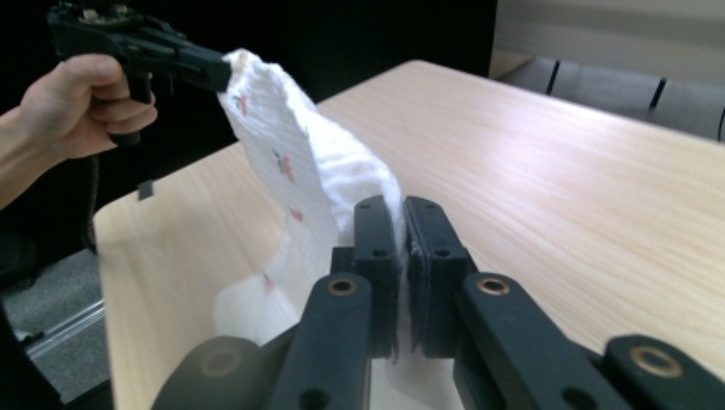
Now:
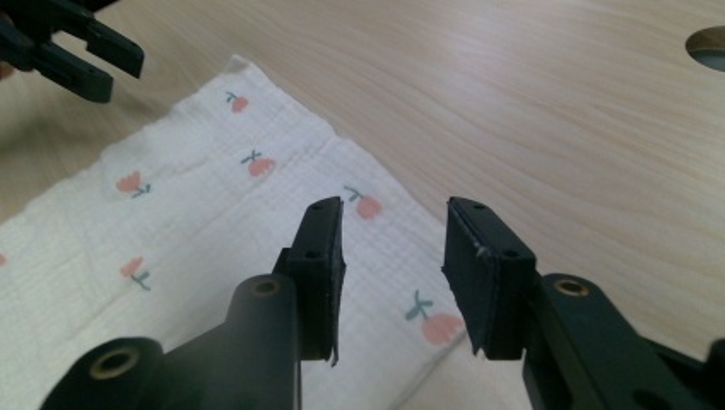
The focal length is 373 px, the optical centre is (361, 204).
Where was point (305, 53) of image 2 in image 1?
[427, 185]
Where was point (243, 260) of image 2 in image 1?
hidden
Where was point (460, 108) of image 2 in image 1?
[557, 240]
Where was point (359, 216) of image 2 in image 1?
hidden
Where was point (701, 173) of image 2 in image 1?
out of view
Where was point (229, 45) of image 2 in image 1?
hidden
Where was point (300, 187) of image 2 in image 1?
hidden
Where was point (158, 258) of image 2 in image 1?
hidden
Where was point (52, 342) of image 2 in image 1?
hidden
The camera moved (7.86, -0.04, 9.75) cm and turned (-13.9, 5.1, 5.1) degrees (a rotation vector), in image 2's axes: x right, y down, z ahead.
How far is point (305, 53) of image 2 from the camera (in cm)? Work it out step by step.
In image 1: (427, 185)
Lens distortion: small
Corrected for the turn = (427, 185) rotated by (13.9, -5.1, -5.1) degrees = (389, 88)
Disparity in x = 389 - 305 = 84 px
Pixels from centre = 389 - 361 = 28 px
Depth = (focal length × move right - pixels from centre × move ahead) / disparity = (373 × 7.86 - 28 × 9.75) / 84 = (2931.78 - 273) / 84 = 2658.78 / 84 = 31.7 cm
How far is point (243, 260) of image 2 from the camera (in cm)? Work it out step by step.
In image 1: hidden, so can't triangulate
Depth ≈ 20.8 cm
